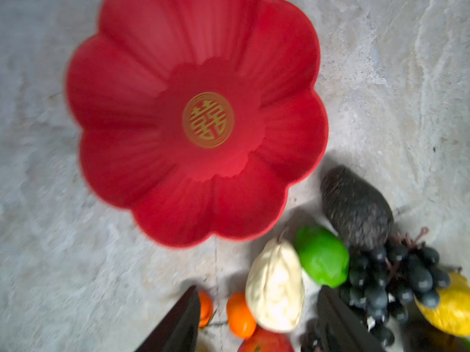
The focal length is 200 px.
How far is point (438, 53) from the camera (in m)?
0.22
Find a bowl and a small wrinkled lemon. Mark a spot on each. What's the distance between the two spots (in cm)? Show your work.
Bowl: pixel (195, 104), depth ≈ 23.8 cm
Small wrinkled lemon: pixel (457, 317), depth ≈ 18.8 cm
Offset in the image plane ≈ 33.3 cm
Depth offset = 23.8 − 18.8 = 5.0 cm
Straight-line distance = √(offset in the image plane² + depth offset²) = √(33.3² + 5.0²) = 33.7 cm
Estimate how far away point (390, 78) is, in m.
0.22
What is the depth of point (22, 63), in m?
0.25
